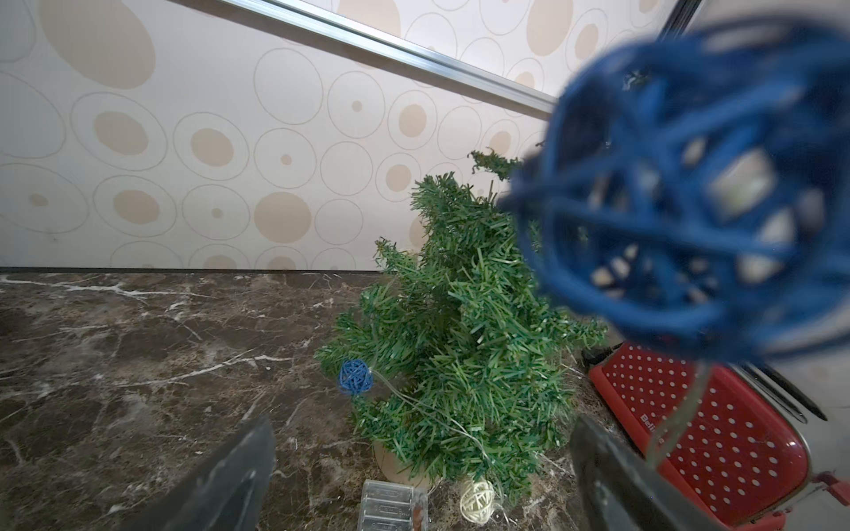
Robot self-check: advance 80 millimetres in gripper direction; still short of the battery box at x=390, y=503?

Yes.

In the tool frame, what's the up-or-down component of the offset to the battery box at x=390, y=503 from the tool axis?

Down 301 millimetres.

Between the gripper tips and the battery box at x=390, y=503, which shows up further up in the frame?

The gripper tips.

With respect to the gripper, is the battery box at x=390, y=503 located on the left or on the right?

Left.

